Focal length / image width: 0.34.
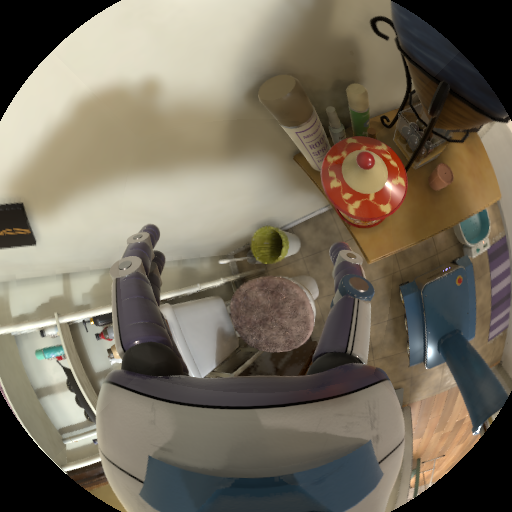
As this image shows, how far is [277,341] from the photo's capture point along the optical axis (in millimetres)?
748

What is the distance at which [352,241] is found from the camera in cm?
99.5

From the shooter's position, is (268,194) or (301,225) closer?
(268,194)

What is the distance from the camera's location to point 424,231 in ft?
0.835

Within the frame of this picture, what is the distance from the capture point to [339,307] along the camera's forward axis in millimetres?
70

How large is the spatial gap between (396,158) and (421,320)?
0.977 metres

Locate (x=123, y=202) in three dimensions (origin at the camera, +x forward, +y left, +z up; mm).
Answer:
(330, 328, 132)

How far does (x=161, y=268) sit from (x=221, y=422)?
0.118 m

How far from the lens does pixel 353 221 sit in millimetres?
320

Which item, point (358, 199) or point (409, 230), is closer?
point (358, 199)

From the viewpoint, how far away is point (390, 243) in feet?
1.000

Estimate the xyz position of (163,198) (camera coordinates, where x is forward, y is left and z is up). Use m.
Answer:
(0.400, 0.245, 0.152)

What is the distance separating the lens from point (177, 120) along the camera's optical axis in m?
0.202

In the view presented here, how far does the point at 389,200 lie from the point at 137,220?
0.599 m

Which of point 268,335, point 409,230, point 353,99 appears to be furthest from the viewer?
point 268,335

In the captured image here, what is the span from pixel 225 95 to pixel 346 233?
104.3 centimetres

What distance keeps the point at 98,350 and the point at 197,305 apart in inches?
22.61

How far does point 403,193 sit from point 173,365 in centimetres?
29.0

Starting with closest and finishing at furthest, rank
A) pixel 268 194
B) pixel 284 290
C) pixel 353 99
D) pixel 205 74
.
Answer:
pixel 205 74
pixel 353 99
pixel 268 194
pixel 284 290

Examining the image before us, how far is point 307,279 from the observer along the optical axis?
1133mm

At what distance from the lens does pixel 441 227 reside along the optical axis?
22.7 cm

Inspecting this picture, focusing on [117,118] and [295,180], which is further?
[295,180]

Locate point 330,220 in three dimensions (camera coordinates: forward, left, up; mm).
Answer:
(1062, -491, 234)
